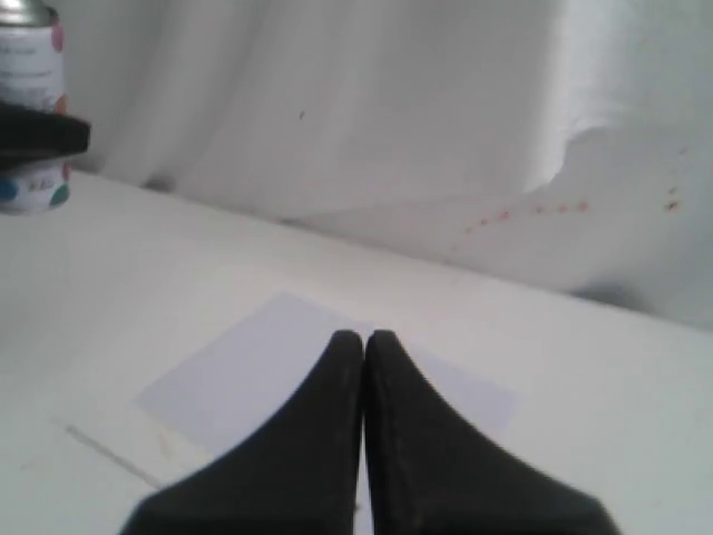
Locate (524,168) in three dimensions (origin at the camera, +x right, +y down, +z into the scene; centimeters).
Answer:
(15.4, -7.0, 50.2)

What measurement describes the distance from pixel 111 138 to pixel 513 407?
0.750 metres

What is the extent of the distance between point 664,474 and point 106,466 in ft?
1.522

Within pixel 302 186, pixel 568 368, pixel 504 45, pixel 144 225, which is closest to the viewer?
pixel 504 45

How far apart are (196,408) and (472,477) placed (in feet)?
1.674

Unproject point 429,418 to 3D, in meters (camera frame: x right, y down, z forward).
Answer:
(0.011, 0.025, 0.080)

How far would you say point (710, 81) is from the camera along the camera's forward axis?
1.470ft

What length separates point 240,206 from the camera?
846mm

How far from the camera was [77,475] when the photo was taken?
0.472m

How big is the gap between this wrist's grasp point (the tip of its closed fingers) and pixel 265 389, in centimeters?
44.5

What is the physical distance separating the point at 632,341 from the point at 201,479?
601mm

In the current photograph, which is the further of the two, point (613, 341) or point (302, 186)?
point (302, 186)

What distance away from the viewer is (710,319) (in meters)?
0.574

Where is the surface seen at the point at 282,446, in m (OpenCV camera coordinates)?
(-0.009, 0.026, 0.071)

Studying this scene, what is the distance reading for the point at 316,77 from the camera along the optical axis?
2.075 ft

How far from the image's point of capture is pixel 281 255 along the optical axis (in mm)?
745

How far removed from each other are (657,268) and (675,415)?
0.495 feet

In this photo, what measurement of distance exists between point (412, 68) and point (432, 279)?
25.5 centimetres

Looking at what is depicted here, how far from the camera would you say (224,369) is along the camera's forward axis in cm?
56.9

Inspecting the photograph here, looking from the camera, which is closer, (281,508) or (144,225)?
(281,508)

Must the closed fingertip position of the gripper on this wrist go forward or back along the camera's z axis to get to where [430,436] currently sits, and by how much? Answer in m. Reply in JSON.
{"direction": "back", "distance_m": 0.046}

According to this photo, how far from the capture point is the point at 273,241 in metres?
0.776

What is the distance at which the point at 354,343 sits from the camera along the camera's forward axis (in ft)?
0.356

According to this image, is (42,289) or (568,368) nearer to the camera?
(568,368)

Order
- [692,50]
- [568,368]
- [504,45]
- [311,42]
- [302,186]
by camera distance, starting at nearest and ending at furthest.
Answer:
[692,50]
[504,45]
[568,368]
[311,42]
[302,186]

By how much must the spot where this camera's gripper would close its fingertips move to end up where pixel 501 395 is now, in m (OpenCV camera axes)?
(0.137, 0.107, 0.402)

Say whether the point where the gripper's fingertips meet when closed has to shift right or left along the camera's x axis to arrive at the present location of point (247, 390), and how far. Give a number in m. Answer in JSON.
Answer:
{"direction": "left", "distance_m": 0.107}
